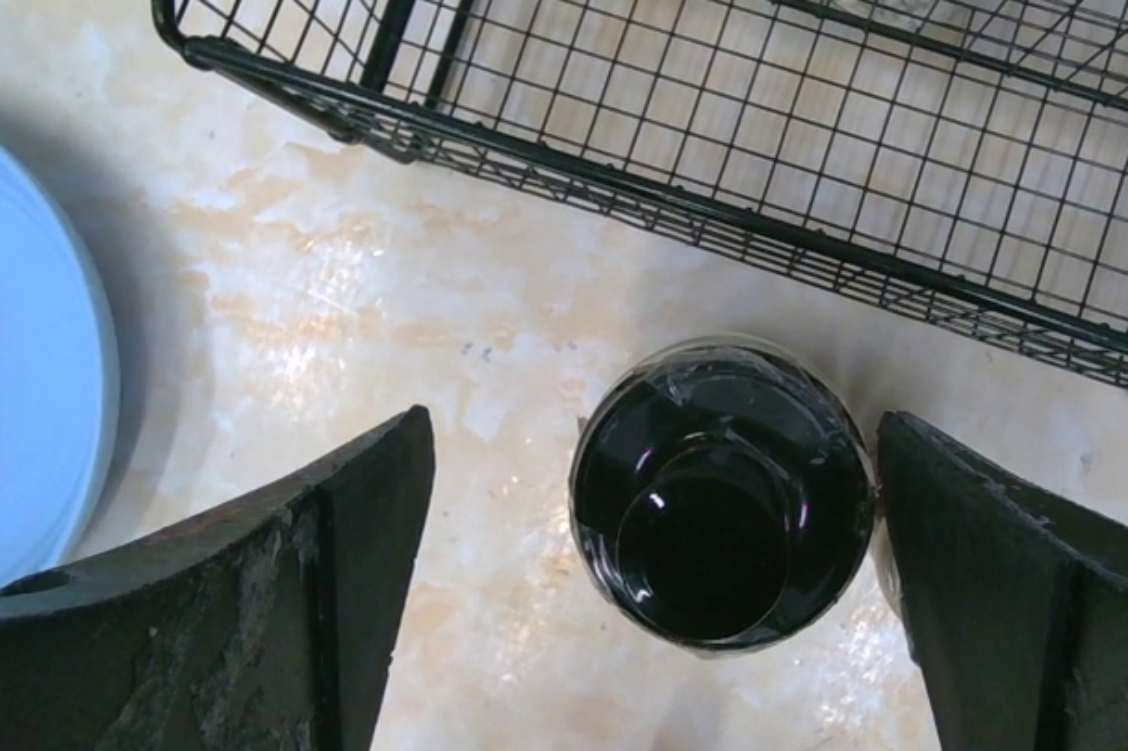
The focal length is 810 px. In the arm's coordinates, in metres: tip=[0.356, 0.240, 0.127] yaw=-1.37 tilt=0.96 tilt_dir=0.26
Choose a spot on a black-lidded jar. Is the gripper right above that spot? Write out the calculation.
Black-lidded jar: pixel (722, 496)
Spot straight below the gripper: (654, 429)
Offset right in the picture: about 0.013 m
Offset up in the picture: about -0.008 m
Picture right, in the arm's axes = (cos(yaw), sin(yaw)) = (cos(-1.37), sin(-1.37)) = (0.199, -0.980)
Picture up, in the arm's axes = (-sin(yaw), cos(yaw)) = (0.980, 0.199)
Move = offset right * picture right + offset up * picture up = 0.013 * (0.199, -0.980) + (-0.008) * (0.980, 0.199) = (-0.005, -0.014) m
Target = tip + move = (0.356, 0.240) + (-0.005, -0.014) = (0.351, 0.226) m
Distance to move = sqrt((-0.005)^2 + (-0.014)^2) = 0.015 m
Lined up (within 0.02 m)? 0.015 < 0.02, so yes
